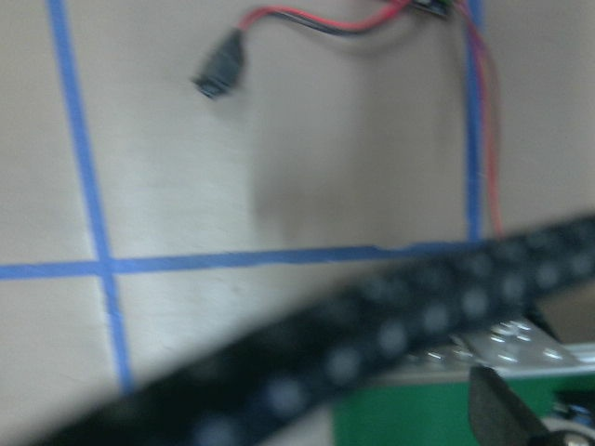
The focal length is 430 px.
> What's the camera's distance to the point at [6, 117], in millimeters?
259 mm
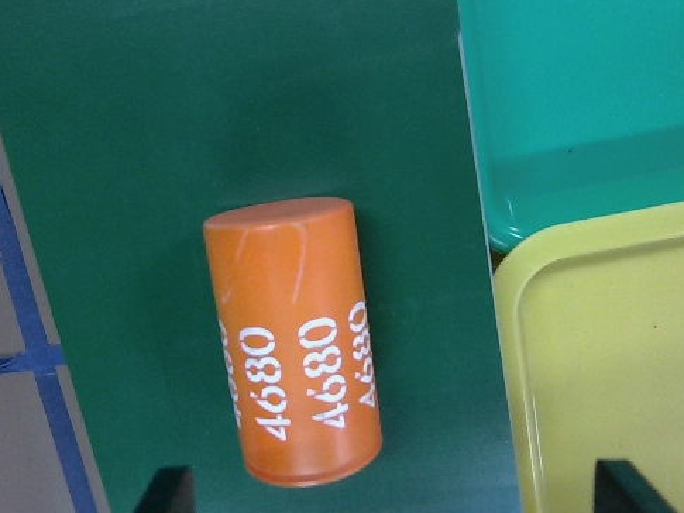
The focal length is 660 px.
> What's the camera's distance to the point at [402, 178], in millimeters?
217 mm
